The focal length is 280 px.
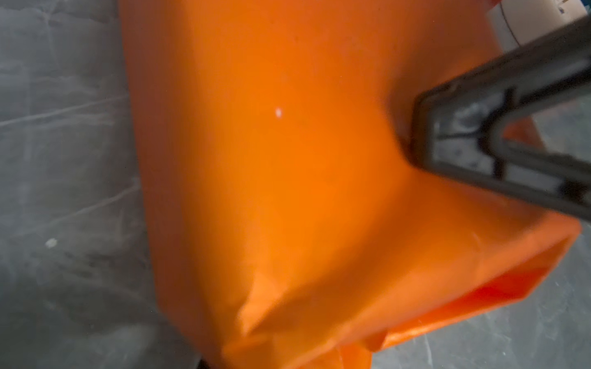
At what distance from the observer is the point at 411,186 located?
71 millimetres

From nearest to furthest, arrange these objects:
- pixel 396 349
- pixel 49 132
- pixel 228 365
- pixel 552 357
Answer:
pixel 228 365 < pixel 49 132 < pixel 396 349 < pixel 552 357

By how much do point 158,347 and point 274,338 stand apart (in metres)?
0.07

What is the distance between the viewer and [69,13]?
104mm

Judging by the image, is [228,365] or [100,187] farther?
[100,187]

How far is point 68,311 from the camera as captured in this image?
8.1 centimetres

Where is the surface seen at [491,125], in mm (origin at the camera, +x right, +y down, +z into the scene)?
(40, -12, 66)

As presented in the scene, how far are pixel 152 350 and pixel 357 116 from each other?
0.10 metres

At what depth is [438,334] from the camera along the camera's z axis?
0.18 metres

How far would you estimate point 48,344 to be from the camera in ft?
0.25

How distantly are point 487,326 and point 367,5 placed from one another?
207 millimetres

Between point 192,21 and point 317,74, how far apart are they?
0.093 feet

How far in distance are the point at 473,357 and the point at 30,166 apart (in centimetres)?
24.8

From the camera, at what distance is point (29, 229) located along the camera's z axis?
80 millimetres

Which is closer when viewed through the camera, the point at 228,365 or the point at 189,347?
the point at 228,365

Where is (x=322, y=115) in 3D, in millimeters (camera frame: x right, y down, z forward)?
(5, -14, 62)

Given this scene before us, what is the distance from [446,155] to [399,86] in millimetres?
21

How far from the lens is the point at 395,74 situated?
79 millimetres

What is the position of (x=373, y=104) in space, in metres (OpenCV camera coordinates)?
(0.018, -0.018, 0.072)

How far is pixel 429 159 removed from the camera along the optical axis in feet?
0.23

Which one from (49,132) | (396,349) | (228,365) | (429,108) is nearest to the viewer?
(228,365)

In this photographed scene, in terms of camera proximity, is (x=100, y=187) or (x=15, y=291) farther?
(x=100, y=187)

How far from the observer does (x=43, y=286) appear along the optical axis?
7.9 cm
